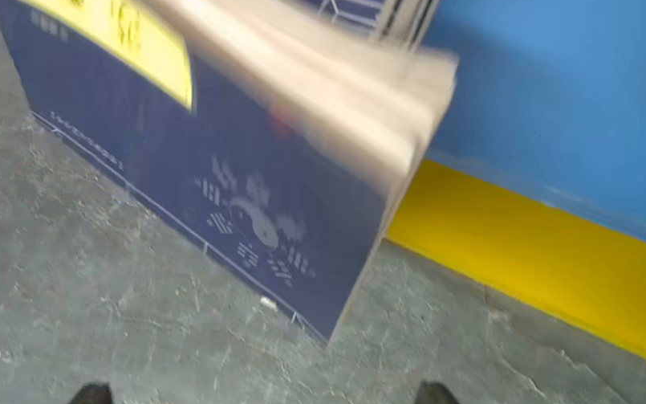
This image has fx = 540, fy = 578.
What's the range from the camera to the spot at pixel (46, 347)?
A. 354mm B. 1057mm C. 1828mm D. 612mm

A

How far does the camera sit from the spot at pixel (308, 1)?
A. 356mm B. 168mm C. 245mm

B

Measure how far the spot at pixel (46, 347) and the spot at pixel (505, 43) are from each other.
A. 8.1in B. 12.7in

B

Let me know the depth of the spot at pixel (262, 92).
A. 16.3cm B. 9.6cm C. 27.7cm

A

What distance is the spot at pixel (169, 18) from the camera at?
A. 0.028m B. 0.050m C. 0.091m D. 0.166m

D

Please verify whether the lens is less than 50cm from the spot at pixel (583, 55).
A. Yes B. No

A

